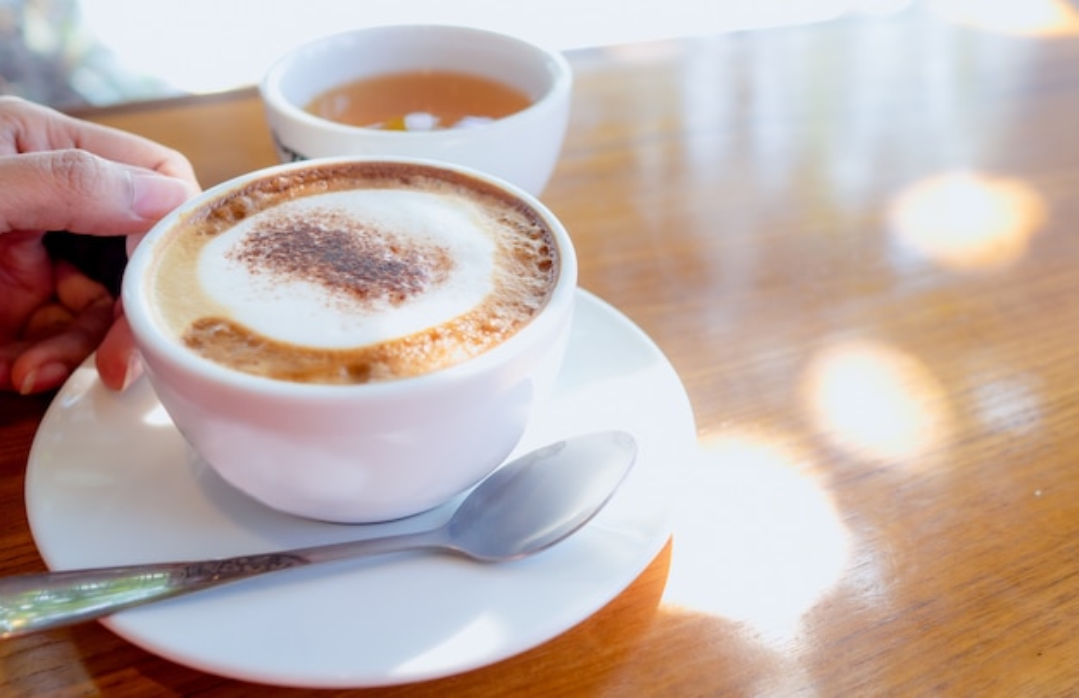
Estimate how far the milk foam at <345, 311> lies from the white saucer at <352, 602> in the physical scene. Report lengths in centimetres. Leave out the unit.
6.6
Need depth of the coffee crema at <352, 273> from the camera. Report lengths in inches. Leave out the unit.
14.1
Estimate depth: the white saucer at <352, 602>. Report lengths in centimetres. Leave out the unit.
32.6
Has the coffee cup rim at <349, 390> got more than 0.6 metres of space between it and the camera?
no
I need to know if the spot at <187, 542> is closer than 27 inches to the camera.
yes
